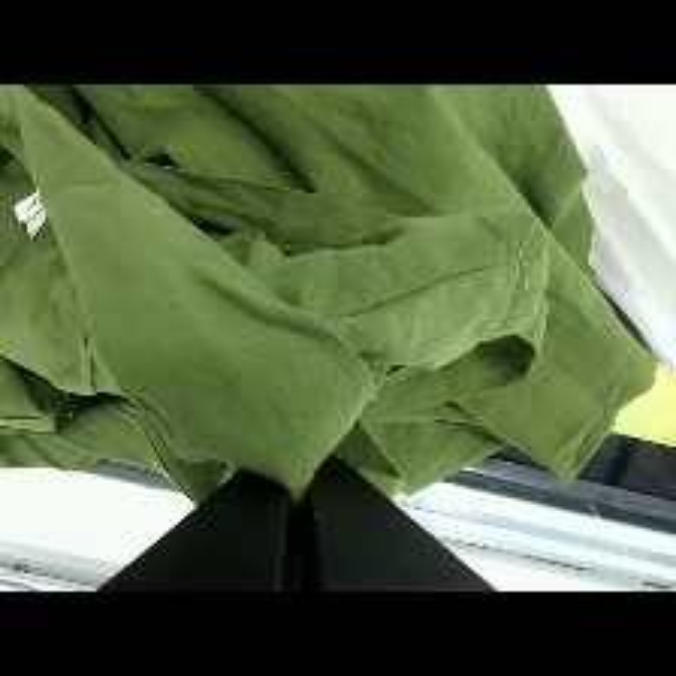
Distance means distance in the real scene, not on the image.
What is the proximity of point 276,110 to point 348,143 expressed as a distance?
0.133 feet

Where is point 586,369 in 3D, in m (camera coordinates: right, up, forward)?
(0.155, 0.002, 0.366)

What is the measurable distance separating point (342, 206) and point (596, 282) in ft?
0.587

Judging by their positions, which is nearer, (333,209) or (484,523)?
(333,209)

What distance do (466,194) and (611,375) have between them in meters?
0.131

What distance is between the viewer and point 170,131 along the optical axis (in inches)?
13.36

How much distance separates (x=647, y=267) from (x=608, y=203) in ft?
0.152

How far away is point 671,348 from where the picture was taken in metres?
0.414

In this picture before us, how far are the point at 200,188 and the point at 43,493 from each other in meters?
0.259

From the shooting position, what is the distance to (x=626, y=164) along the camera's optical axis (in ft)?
1.216

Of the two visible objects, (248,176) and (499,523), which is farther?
(499,523)

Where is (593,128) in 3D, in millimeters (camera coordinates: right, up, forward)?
(156, 128, 363)

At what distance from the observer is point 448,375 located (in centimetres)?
36.0

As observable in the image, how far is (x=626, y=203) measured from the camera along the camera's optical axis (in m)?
0.379

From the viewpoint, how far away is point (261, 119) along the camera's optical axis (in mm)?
332

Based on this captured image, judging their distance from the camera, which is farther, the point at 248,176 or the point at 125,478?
the point at 125,478

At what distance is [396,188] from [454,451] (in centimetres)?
16.8

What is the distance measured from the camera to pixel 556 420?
380mm

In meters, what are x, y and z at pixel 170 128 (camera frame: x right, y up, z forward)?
(-0.060, 0.121, 0.340)

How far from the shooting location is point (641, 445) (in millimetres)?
448

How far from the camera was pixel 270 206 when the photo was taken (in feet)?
1.042
